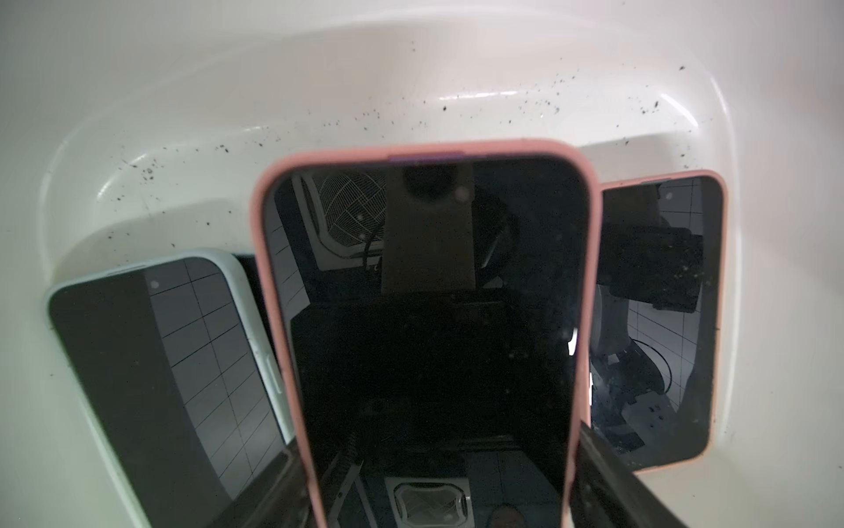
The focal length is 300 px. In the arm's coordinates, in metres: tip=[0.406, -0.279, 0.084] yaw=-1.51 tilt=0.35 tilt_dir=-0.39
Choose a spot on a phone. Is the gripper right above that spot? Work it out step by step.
Phone: at (159, 325)
Spot straight below the gripper: (414, 349)
Error right in the image ≈ -0.105 m
Error up in the image ≈ 0.023 m
Image right, in the arm's axes = (cos(yaw), sin(yaw)) = (cos(-1.51), sin(-1.51)) = (0.061, -0.998)
Image up, in the arm's axes = (-sin(yaw), cos(yaw)) = (0.998, 0.061)
Move = error right · image right + error up · image up = -0.105 · (0.061, -0.998) + 0.023 · (0.998, 0.061) = (0.017, 0.106) m
Target = tip + move = (0.406, -0.279) + (0.017, 0.106) = (0.423, -0.173) m
Distance to move = √(0.017² + 0.106²) = 0.107 m
Lined up (within 0.02 m)? 0.107 ≥ 0.02, so no
